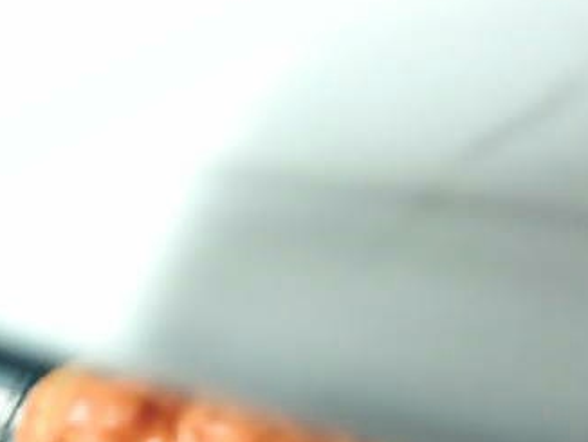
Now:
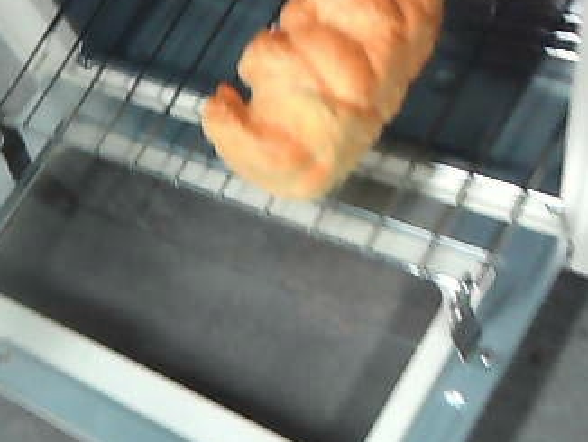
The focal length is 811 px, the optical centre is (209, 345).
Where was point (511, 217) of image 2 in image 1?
out of view
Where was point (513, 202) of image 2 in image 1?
out of view
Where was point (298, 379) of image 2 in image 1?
out of view
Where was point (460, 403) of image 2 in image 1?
out of view
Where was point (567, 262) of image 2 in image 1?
out of view
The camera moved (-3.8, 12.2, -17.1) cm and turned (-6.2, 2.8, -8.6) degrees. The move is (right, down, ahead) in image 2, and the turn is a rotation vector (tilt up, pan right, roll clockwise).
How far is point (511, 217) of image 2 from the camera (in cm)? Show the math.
Match in image 1: out of view, so can't triangulate
Depth by eye ≈ 32.6 cm
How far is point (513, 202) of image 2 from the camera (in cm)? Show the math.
Match in image 1: out of view, so can't triangulate
Depth by eye ≈ 31.9 cm
